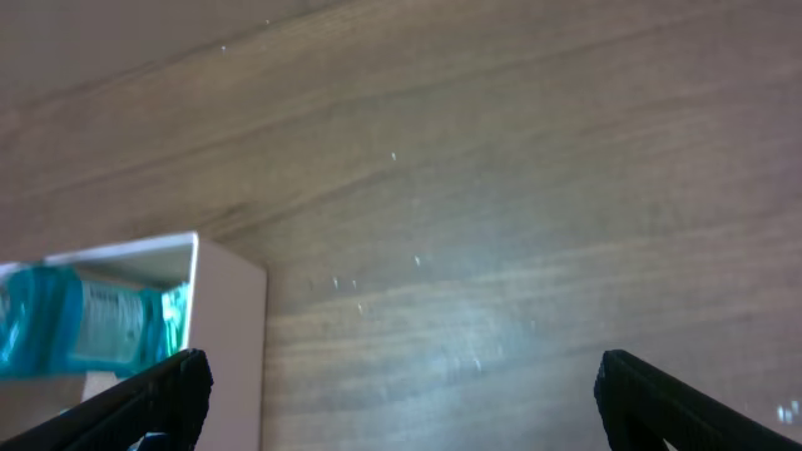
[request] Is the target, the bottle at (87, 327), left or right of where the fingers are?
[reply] Left
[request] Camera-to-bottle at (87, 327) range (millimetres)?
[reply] Approximately 295 mm
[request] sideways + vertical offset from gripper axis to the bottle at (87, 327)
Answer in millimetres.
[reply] Left by 228 mm, then down by 120 mm
